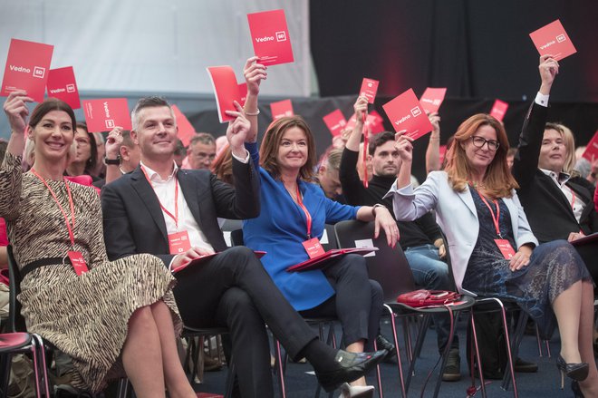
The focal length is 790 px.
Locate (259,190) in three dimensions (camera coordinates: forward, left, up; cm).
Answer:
(342, 17, 4)

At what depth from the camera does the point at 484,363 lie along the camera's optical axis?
4.32 m

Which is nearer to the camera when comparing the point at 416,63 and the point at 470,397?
the point at 470,397

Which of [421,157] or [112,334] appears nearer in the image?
[112,334]

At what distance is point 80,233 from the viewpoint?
10.2ft

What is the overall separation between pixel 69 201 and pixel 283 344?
1.04 metres

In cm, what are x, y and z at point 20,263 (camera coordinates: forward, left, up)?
(304, 107, -25)

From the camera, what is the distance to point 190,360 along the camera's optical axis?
4.40m

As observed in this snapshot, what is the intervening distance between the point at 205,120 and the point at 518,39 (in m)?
4.28

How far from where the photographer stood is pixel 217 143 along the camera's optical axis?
6469 mm

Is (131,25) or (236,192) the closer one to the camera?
(236,192)

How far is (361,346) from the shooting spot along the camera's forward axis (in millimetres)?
3090

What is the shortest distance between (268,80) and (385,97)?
1.60 m

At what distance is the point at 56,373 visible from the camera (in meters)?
3.59

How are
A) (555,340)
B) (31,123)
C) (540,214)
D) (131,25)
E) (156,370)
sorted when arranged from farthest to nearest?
1. (131,25)
2. (555,340)
3. (540,214)
4. (31,123)
5. (156,370)

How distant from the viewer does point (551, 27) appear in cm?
427

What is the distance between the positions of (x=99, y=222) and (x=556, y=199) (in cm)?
255

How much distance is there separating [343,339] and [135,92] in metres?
5.41

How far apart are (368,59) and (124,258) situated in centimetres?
709

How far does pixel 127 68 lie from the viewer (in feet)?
26.8

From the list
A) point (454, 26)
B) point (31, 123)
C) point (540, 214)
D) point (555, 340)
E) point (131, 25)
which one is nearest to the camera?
point (31, 123)

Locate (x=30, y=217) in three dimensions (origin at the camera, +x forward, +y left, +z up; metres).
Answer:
(3.05, 1.03, -0.07)

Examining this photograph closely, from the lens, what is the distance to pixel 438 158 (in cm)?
498
